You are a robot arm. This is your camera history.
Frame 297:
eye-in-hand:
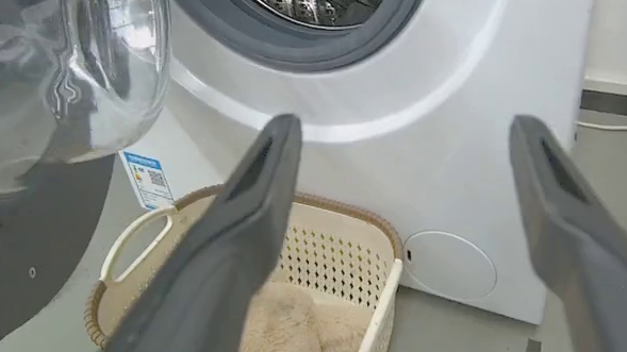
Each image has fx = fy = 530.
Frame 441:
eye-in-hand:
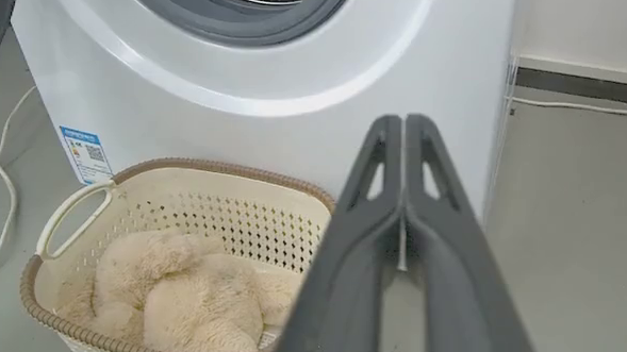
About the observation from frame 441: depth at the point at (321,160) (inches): 24.1
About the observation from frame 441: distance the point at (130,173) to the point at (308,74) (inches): 10.6
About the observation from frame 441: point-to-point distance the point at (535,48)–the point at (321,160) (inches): 23.2
